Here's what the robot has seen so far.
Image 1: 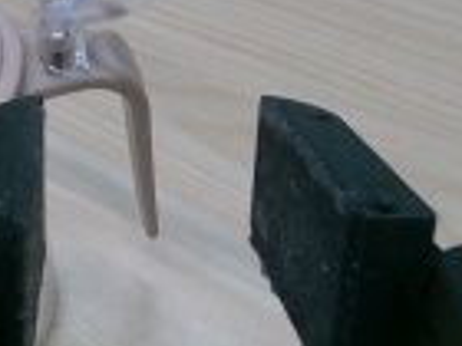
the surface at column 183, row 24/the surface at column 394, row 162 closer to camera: The surface at column 394, row 162.
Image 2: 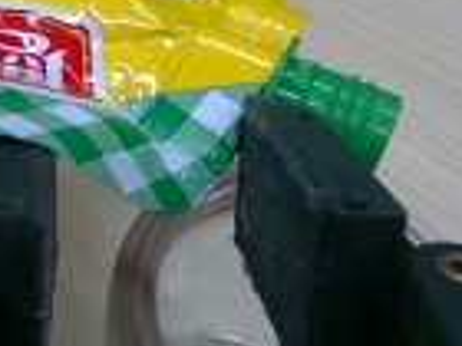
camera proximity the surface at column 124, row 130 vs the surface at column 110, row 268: The surface at column 124, row 130.
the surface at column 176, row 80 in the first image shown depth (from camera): 29 cm.
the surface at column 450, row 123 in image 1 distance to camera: 28 cm.
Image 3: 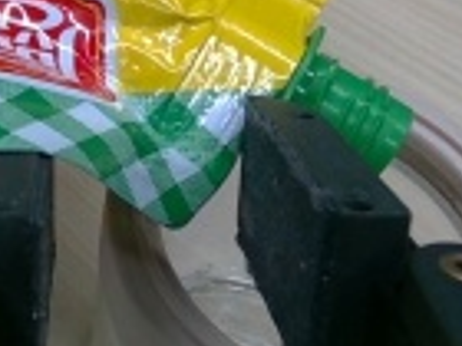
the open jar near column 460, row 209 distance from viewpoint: 15 cm.
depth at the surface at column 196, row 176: 9 cm.
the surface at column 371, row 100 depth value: 10 cm.
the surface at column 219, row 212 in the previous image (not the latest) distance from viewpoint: 17 cm.
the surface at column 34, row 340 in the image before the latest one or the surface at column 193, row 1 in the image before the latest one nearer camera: The surface at column 34, row 340 in the image before the latest one.
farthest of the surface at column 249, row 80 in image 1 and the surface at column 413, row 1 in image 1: The surface at column 413, row 1 in image 1.
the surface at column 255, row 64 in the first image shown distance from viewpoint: 30 cm.
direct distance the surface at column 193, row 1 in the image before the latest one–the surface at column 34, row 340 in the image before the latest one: 7 cm.
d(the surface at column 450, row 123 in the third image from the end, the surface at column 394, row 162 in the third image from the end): 3 cm.
